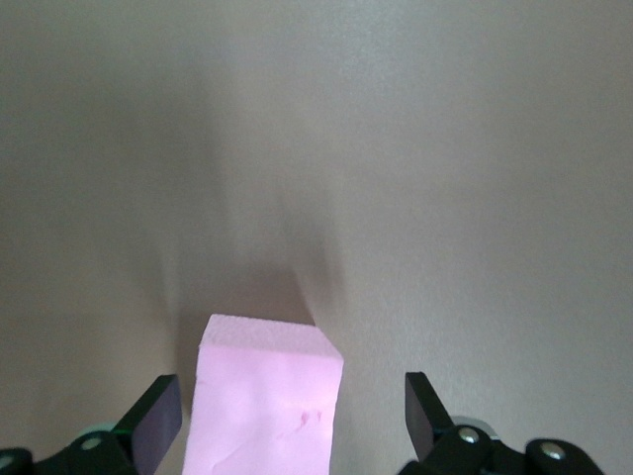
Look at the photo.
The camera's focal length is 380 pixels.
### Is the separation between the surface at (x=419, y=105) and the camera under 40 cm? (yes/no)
Yes.

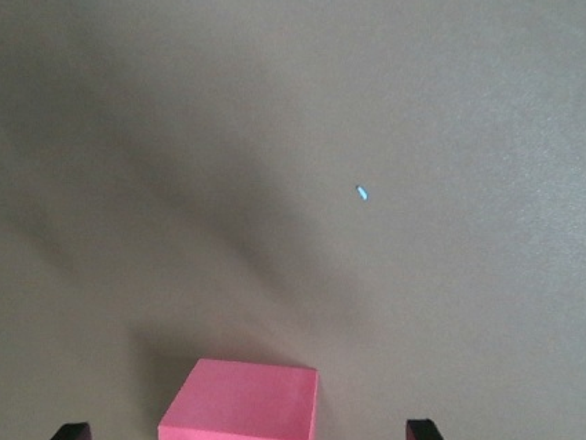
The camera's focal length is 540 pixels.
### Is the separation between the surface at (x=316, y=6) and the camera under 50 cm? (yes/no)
Yes.

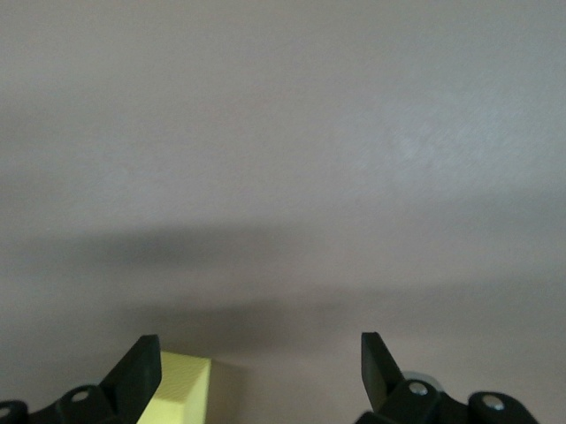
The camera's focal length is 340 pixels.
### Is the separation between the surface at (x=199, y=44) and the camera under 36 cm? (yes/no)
Yes.

